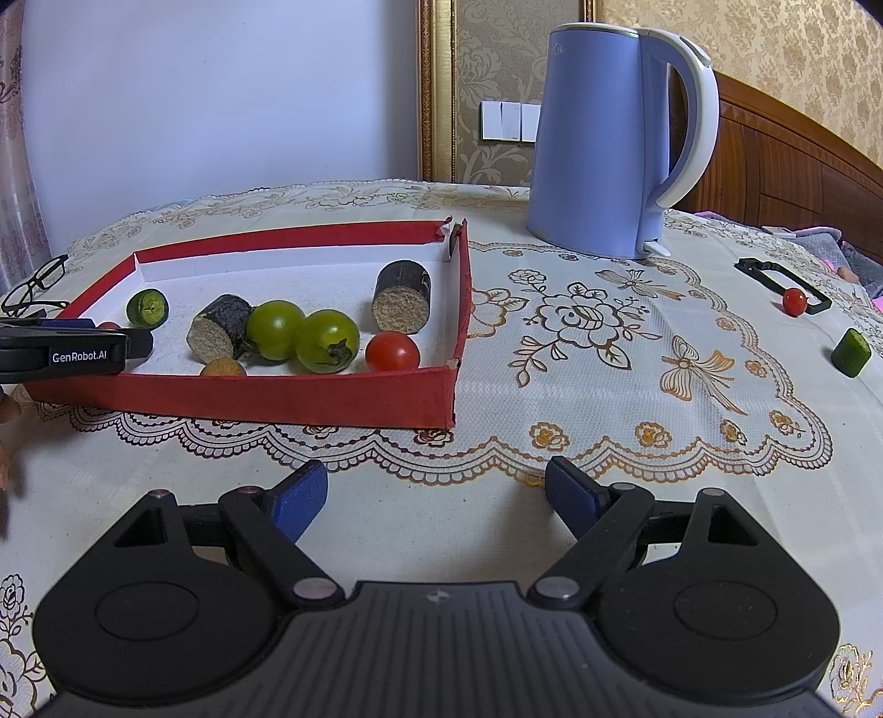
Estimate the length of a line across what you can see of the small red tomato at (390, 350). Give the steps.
Real size ≈ 2.6 cm
Edge pixels: (365, 352), (418, 348)
Size in the image = √((418 - 365)² + (352 - 348)²) = 53 px
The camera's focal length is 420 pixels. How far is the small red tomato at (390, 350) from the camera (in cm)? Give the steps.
Depth = focal length × real size / size in the image = 420 × 2.6 / 53 = 20.6 cm
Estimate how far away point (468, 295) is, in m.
0.213
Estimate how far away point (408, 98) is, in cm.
79.6
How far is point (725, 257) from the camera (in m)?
0.393
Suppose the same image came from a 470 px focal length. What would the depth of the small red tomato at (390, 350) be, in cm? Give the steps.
Depth = focal length × real size / size in the image = 470 × 2.6 / 53 = 23.1 cm
